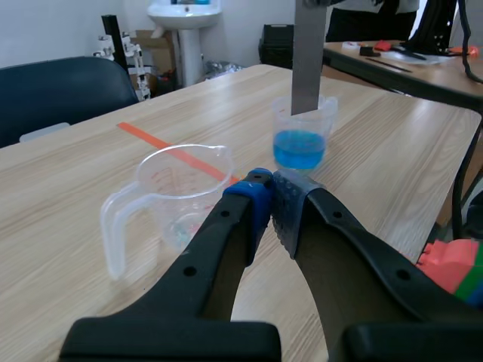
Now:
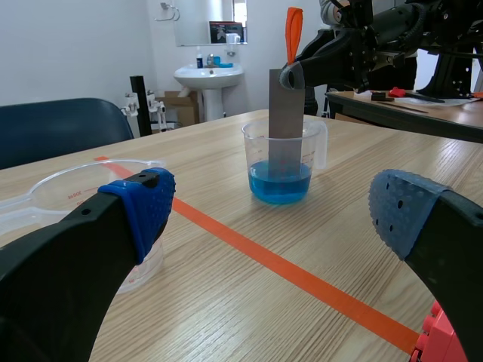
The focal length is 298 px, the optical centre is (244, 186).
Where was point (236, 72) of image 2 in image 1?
[214, 11]
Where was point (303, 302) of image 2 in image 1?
hidden
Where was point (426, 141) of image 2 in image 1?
[410, 104]
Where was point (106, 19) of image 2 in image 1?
out of view
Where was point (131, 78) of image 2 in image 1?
[103, 17]
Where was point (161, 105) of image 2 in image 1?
[138, 49]
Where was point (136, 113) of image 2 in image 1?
[112, 58]
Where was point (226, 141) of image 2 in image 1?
[234, 103]
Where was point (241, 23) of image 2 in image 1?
out of view
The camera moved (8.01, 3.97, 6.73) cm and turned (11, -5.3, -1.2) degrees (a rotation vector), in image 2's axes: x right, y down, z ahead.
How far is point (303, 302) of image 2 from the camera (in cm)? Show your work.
Same point in image 1: hidden, so can't triangulate
Depth by eye ~ 22.3 cm
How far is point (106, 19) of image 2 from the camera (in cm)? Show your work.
Same point in image 1: out of view, so can't triangulate
Depth by eye ~ 200.7 cm
